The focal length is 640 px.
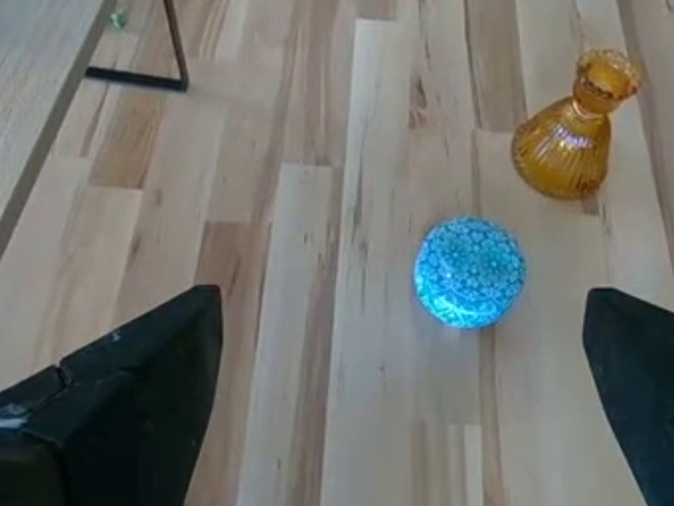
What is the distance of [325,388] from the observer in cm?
38.1

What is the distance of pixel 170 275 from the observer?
0.406 meters

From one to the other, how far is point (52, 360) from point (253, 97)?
0.739ft

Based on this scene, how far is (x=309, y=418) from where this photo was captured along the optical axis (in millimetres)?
373

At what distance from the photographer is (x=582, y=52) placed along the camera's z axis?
508mm

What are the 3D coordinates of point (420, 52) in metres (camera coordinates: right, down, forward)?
(0.066, -0.159, 0.499)

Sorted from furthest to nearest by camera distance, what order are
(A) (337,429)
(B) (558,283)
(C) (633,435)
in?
(B) (558,283)
(A) (337,429)
(C) (633,435)

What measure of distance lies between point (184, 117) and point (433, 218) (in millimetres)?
192

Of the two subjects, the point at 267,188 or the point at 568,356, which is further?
the point at 267,188

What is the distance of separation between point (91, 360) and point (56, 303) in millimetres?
345

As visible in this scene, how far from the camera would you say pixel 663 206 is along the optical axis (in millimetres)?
446

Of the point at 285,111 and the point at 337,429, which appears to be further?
the point at 285,111

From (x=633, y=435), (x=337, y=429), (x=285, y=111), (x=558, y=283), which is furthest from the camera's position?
(x=285, y=111)

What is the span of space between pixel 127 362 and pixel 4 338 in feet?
1.153

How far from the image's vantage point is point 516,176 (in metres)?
0.452

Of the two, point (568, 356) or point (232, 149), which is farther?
point (232, 149)

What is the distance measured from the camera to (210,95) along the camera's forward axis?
1.538 feet

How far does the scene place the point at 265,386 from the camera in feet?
1.245

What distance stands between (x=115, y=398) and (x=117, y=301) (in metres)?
0.345

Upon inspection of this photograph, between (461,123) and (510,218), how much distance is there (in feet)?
0.276

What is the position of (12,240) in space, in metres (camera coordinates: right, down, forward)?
(-0.207, -0.009, 0.410)

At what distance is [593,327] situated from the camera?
0.105m

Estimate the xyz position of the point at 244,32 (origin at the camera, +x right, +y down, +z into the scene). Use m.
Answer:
(-0.073, -0.175, 0.498)
